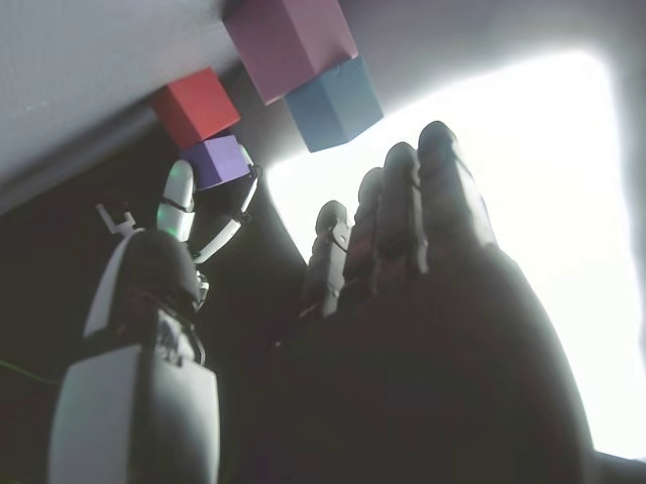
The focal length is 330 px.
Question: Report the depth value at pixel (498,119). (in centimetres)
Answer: That's 34.5 cm.

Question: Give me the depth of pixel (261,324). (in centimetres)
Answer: Roughly 86.3 cm.

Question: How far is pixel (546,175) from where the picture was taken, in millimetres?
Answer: Looks like 360 mm.

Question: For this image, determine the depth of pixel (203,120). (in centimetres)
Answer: Roughly 37.2 cm.

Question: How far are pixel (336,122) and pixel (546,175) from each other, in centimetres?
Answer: Just about 25.2 cm.

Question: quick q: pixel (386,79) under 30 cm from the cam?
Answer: Nope.

